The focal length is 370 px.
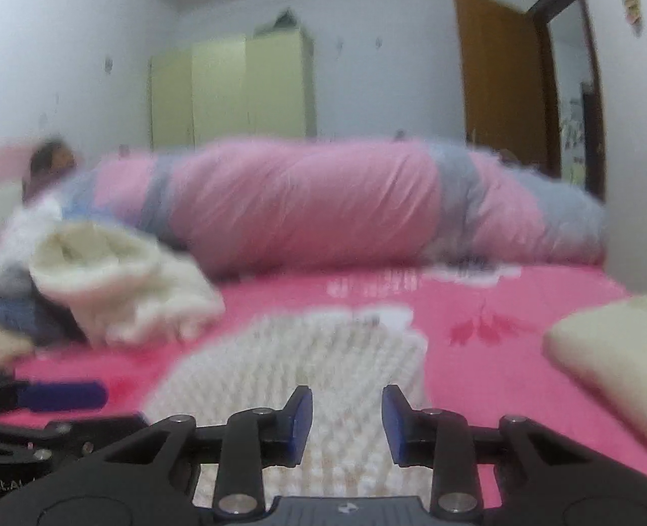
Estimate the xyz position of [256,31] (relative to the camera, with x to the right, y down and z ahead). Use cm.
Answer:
(-50.0, -166.8, 231.2)

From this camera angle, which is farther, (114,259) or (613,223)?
(613,223)

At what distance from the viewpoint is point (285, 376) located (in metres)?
0.278

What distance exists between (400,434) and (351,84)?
2.529 meters

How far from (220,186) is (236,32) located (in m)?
2.233

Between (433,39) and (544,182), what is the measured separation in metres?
1.808

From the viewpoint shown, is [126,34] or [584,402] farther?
[126,34]

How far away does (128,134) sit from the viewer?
79.03 inches

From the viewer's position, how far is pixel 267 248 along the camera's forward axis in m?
0.799

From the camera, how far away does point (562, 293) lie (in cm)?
64.3

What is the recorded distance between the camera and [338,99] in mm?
2320

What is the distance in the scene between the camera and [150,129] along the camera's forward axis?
221.4 cm

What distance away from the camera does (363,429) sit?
220 mm

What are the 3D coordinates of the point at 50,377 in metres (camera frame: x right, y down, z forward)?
(-0.437, 0.162, 0.461)

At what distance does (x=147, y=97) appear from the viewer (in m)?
2.152

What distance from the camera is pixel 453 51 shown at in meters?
2.147

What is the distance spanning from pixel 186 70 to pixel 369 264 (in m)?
2.037

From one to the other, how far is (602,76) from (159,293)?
2.082 metres

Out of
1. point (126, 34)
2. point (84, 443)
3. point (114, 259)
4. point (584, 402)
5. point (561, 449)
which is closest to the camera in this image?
point (561, 449)

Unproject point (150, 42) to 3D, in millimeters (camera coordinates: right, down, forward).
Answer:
(-1208, -1544, 2085)

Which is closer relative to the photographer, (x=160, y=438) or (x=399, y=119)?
(x=160, y=438)

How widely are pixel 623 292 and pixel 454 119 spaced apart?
6.282ft

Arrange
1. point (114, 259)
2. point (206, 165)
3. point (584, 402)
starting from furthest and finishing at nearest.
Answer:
1. point (206, 165)
2. point (114, 259)
3. point (584, 402)
